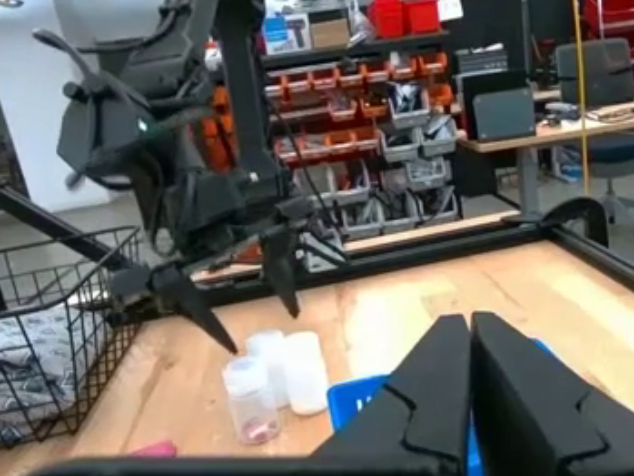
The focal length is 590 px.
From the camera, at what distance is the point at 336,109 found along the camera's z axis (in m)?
2.31

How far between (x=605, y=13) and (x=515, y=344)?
4.15 metres

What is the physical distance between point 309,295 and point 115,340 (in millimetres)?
232

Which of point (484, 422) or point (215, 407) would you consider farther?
point (215, 407)

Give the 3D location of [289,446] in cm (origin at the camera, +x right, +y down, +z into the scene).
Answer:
(-1.9, 15.7, 45.2)

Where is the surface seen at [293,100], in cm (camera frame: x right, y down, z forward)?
(-8.0, -52.4, 228.4)

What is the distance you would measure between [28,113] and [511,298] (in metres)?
5.16

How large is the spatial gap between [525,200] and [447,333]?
8.848 feet

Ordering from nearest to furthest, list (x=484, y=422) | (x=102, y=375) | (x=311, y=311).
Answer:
(x=484, y=422) < (x=102, y=375) < (x=311, y=311)

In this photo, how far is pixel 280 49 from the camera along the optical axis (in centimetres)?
216.8

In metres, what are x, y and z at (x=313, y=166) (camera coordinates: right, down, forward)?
(-0.004, -0.291, 2.417)

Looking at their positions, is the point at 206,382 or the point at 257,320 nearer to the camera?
the point at 206,382

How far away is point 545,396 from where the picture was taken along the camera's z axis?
6.8 centimetres

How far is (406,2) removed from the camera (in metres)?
2.18

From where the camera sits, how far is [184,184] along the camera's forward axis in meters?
0.48

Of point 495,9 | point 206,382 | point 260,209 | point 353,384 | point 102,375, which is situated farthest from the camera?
point 495,9

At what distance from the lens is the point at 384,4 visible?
2188mm

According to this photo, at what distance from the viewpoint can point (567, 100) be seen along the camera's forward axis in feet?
9.19

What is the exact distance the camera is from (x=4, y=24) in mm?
4874

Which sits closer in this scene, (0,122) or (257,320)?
(257,320)

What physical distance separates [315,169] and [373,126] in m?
0.30

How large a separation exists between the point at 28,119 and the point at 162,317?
4.84 metres

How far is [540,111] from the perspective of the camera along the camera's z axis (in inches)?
108.67
